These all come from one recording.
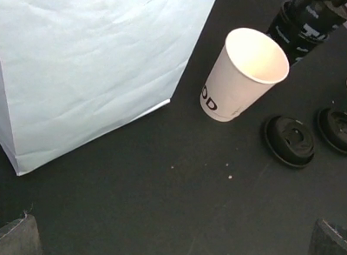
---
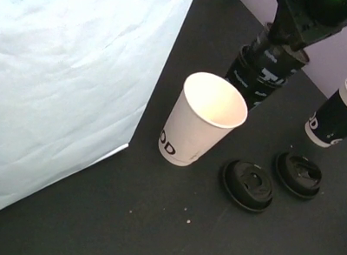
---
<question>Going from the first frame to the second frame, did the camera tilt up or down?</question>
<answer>Up.</answer>
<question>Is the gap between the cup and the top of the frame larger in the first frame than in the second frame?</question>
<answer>No.</answer>
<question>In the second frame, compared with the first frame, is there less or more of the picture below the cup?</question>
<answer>Less.</answer>
